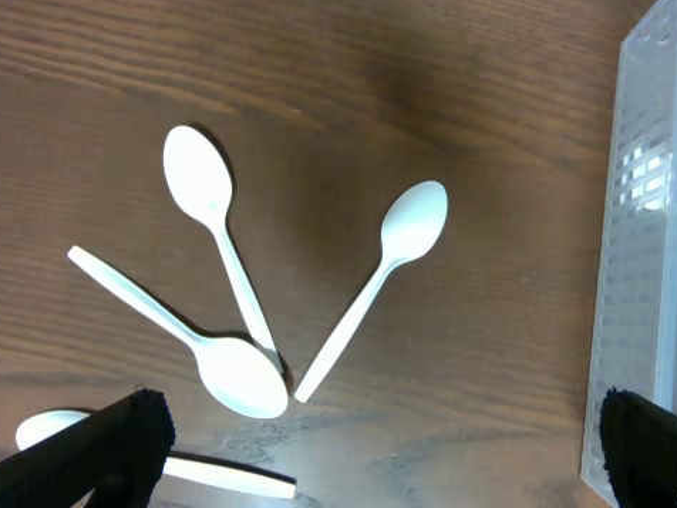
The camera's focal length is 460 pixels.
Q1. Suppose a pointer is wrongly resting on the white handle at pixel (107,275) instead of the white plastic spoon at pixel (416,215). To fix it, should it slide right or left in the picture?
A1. right

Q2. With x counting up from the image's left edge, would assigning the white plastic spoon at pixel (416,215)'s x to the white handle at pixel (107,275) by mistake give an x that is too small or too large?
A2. too large

